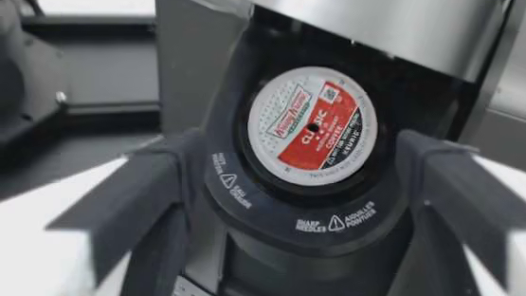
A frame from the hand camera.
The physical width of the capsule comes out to 0.051 m.
